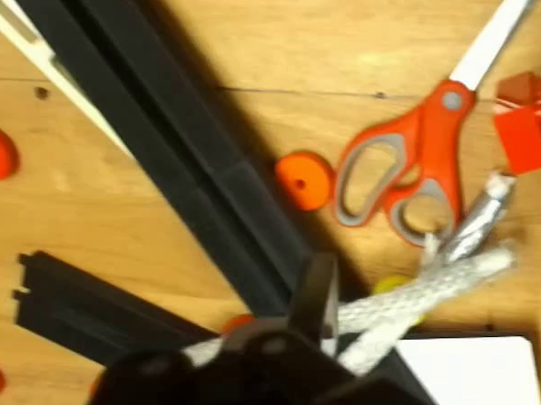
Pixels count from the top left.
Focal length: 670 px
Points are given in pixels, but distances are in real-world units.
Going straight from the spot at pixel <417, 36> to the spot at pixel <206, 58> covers thirteen centimetres.
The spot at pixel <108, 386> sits eleven centimetres from the camera.
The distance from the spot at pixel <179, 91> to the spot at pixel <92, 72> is five centimetres.
